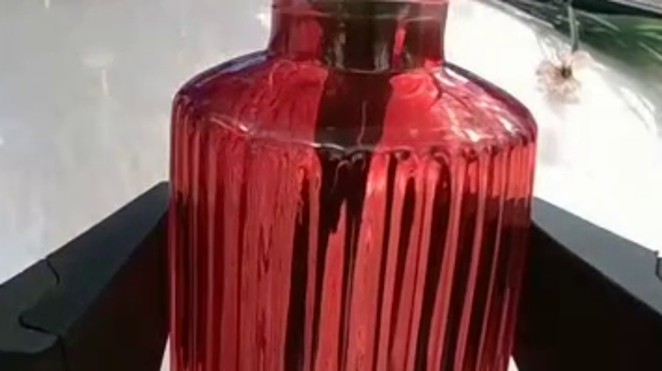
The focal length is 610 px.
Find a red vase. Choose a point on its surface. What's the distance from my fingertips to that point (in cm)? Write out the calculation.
Where the fingertips would meet: at (349, 215), depth ≈ 10.9 cm
Red vase: at (355, 150), depth ≈ 7.5 cm
Ahead = object depth - fingertip depth = 7.5 - 10.9 = -3.4 cm
Right of the fingertips ≈ -0.3 cm
Down from the fingertips ≈ -1.4 cm
Distance = sqrt(ahead^2 + right^2 + down^2) = sqrt((-3.4)^2 + (-0.3)^2 + (-1.4)^2) = 3.7 cm
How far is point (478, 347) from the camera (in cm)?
8.3
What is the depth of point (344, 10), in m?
0.082
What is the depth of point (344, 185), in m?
0.074
